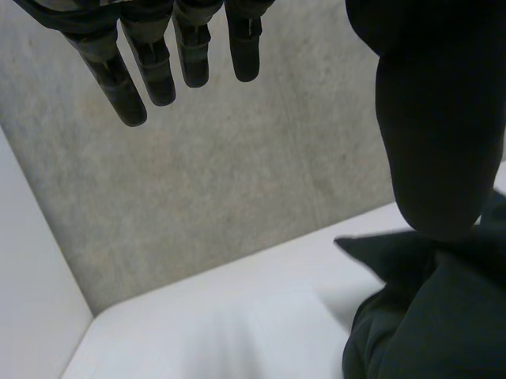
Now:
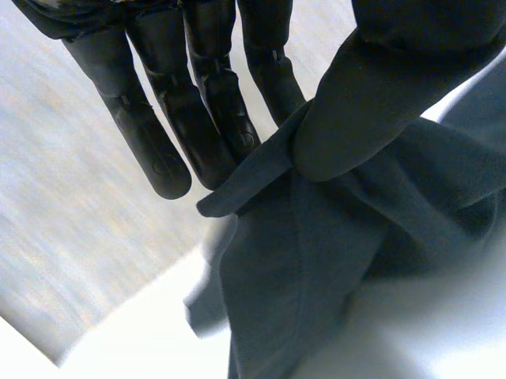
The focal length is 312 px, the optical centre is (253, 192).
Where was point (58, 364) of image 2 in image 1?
[94, 314]
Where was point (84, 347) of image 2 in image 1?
[119, 308]
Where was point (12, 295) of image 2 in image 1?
[77, 245]
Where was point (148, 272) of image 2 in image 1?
[190, 263]
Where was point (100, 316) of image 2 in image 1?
[138, 285]
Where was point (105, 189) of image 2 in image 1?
[180, 183]
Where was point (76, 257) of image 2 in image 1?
[137, 231]
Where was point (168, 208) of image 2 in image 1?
[225, 215]
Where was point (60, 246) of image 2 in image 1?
[128, 218]
